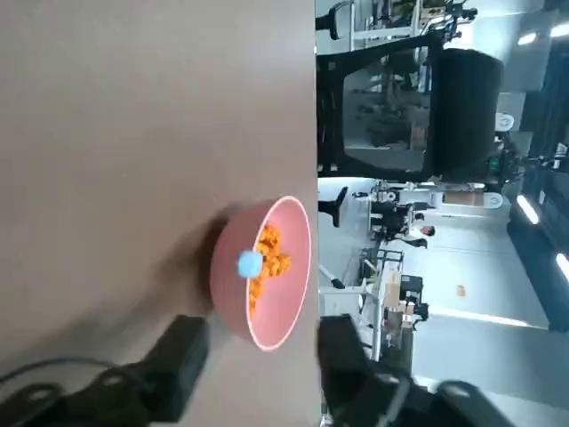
Ranking the point at (413, 69) and the point at (99, 41) by distance from the camera, which comes out farther?
Answer: the point at (413, 69)
Camera-to-point at (382, 302) range?
Answer: 2.38 m
Using depth, how far is the point at (382, 302) from the point at (428, 241)?
Answer: 5.38 m
Estimate depth: the point at (330, 146).
Answer: 1.34 m
Straight-line distance, the point at (330, 146) to the point at (264, 133)?
Answer: 1.00 m
The point at (372, 33) to the point at (413, 69), how far?
Answer: 3.58 m
